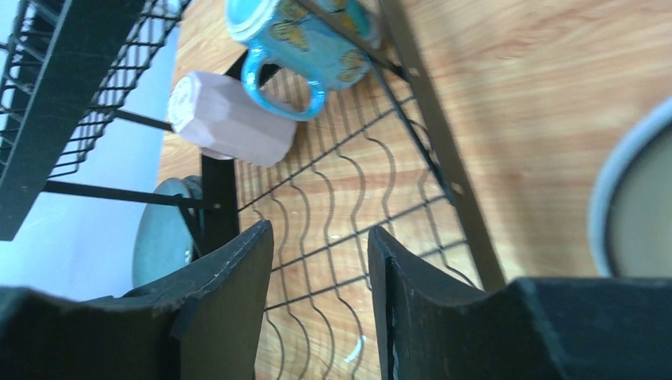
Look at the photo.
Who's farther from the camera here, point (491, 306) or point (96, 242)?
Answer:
Point (96, 242).
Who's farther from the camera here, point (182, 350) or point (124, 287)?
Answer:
Point (124, 287).
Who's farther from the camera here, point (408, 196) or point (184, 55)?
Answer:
Point (184, 55).
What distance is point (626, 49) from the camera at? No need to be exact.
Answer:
209 mm.
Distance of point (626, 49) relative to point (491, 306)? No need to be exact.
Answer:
256 mm.
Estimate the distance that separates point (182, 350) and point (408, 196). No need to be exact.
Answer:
252 mm.
